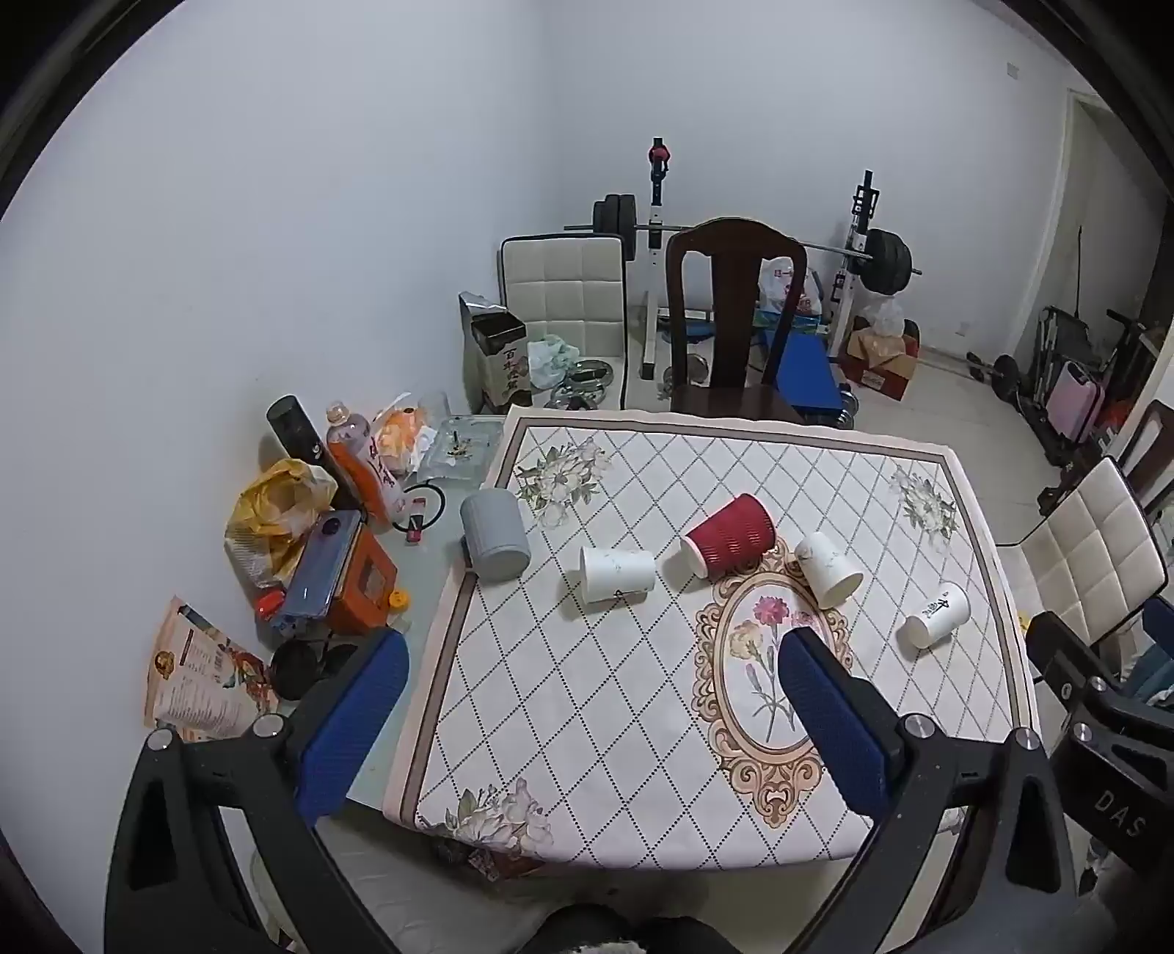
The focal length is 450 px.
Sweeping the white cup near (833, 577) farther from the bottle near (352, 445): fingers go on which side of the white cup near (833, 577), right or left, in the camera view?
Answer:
left
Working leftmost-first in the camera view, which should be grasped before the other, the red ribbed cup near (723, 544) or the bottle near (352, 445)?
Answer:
the bottle
